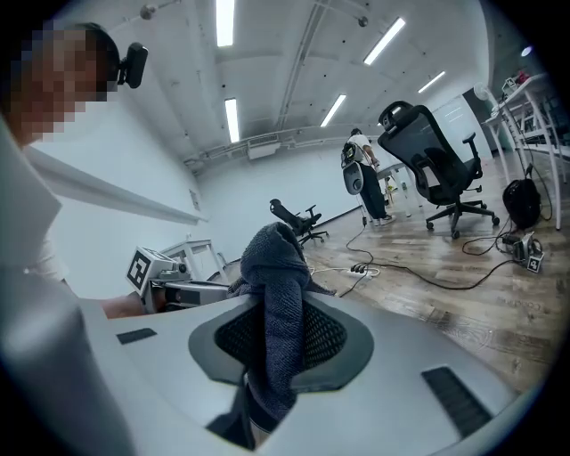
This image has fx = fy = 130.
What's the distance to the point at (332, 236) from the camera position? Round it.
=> roughly 241 cm
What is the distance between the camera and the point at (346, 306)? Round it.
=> roughly 7 cm
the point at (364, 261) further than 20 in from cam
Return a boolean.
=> true
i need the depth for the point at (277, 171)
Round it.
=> roughly 398 cm
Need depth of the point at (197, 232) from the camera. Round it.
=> roughly 300 cm
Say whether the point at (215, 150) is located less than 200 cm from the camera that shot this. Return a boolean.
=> false
